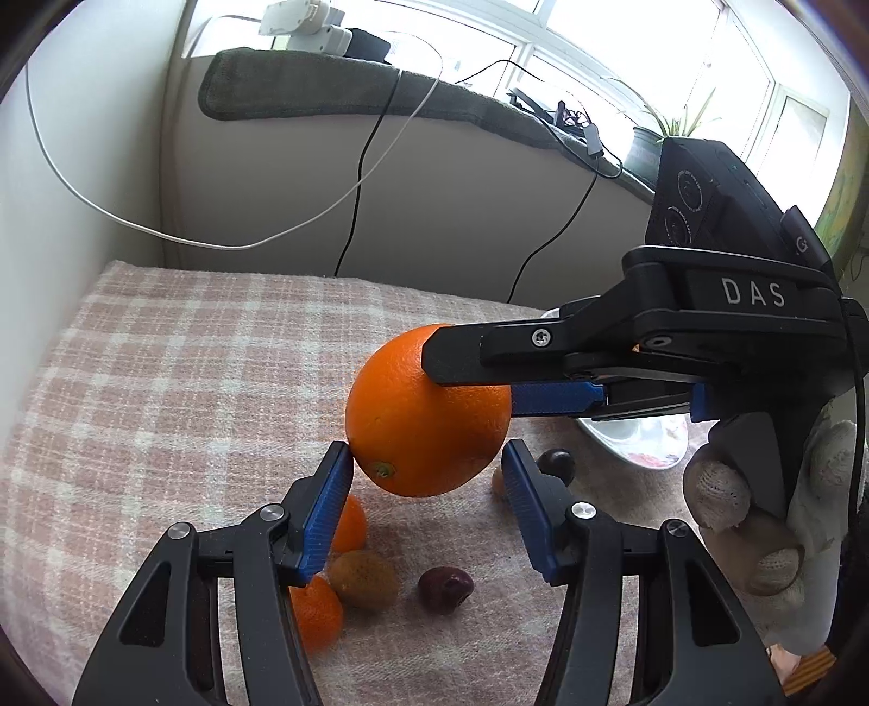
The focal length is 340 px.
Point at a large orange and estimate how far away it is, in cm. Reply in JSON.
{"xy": [418, 412], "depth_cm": 10.2}
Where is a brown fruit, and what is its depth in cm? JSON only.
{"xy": [360, 581], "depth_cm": 11.0}
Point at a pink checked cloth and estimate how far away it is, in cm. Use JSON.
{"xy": [190, 380], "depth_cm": 16.4}
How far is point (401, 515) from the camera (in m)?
0.16
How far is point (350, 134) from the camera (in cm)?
28.9
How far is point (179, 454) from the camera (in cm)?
13.4
